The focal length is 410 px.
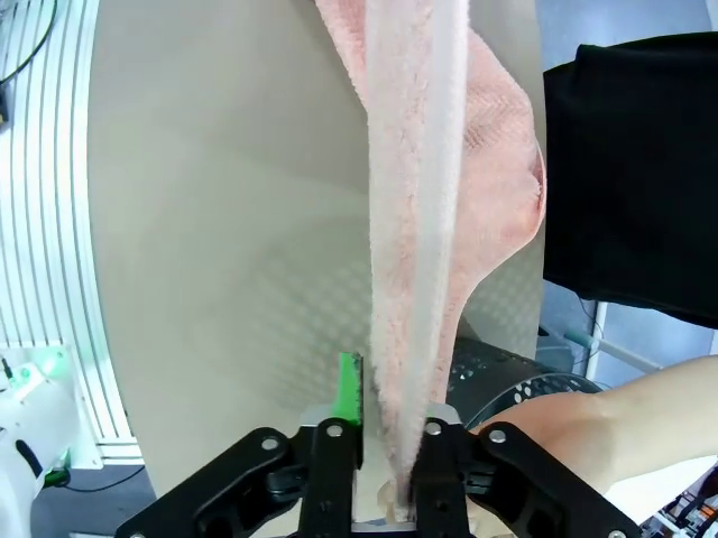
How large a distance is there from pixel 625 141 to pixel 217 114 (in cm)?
50.0

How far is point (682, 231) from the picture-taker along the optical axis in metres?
0.368

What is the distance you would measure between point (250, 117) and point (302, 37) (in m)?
0.115

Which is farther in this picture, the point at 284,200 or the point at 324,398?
the point at 324,398

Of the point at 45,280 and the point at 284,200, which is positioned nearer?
the point at 284,200

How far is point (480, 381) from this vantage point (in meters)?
0.393

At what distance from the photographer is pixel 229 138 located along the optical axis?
419 mm

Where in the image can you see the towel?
[414,223]

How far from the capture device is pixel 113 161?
0.387 metres

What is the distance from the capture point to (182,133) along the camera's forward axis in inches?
15.90

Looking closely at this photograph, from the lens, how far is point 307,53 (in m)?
0.421

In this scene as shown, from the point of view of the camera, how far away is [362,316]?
1.661 feet

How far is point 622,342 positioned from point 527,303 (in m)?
1.858

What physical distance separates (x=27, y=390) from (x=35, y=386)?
0.019 metres

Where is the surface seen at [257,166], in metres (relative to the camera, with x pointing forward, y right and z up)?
(0.435, -0.116, 0.124)

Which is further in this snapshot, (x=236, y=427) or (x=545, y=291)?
(x=545, y=291)

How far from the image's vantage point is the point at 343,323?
0.501 meters

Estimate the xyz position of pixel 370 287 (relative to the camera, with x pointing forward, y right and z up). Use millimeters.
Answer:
(501, 12, -13)
